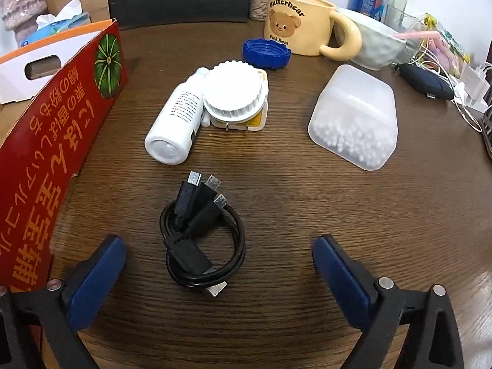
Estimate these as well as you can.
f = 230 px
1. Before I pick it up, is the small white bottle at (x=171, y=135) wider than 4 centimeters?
no
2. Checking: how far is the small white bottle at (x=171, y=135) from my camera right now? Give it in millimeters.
129 millimeters
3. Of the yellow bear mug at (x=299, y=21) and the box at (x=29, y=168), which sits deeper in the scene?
the yellow bear mug
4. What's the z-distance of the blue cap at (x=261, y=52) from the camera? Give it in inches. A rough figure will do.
8 inches
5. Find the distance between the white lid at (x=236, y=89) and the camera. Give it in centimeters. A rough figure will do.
13 centimeters
